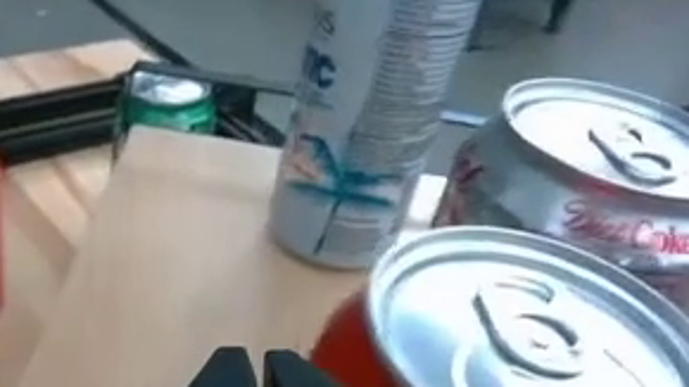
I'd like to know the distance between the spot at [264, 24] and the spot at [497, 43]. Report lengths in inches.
38.5 in
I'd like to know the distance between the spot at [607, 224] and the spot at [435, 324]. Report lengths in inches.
2.4 in
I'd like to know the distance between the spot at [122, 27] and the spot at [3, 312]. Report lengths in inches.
104.7 in
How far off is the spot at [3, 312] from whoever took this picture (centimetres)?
45.2 cm
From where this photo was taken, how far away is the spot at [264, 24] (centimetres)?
319.8 cm
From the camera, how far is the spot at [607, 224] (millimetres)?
173 mm
